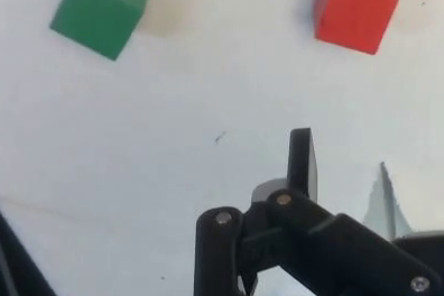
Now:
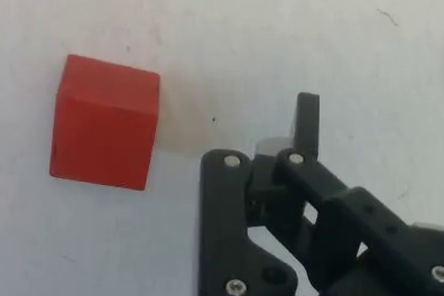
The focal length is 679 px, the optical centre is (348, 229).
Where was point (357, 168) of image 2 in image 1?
out of view
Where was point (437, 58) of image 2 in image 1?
out of view
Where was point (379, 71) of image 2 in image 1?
out of view
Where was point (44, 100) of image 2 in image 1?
out of view
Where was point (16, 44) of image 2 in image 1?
out of view
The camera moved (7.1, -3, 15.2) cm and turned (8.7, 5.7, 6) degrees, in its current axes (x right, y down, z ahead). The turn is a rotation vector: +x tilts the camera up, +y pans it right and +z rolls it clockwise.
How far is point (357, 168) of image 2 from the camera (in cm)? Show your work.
Match in image 1: out of view, so can't triangulate
Estimated depth ~ 45.8 cm
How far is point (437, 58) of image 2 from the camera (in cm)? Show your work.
Match in image 1: out of view, so can't triangulate
Estimated depth ~ 42.2 cm
